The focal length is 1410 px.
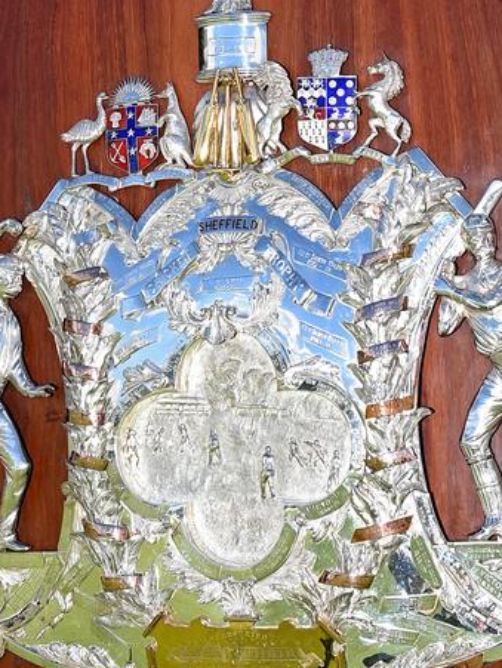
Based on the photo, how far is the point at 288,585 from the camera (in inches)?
57.9

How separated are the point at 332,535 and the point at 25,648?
0.40m

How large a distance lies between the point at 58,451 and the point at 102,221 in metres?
0.26

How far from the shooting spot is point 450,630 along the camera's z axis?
4.68 ft

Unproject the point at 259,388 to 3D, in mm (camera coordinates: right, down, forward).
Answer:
(10, 56, 1465)

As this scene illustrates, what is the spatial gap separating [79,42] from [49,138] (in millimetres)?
113

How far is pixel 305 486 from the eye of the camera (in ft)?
4.77

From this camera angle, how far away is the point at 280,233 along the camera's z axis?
1460 mm

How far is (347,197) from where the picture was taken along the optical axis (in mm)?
1454

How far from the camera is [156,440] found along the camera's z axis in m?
1.51

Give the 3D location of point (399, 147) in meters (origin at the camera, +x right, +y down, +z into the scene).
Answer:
(0.15, -0.19, 1.44)

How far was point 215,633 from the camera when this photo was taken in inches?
59.4

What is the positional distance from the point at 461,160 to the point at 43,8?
0.52 meters

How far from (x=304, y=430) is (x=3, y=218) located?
1.44 feet

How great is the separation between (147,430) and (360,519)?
0.25m

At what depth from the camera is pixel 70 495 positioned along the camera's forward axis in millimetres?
1584

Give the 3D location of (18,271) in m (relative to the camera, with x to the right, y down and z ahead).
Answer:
(-0.26, -0.07, 1.60)

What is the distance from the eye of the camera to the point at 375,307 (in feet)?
4.71
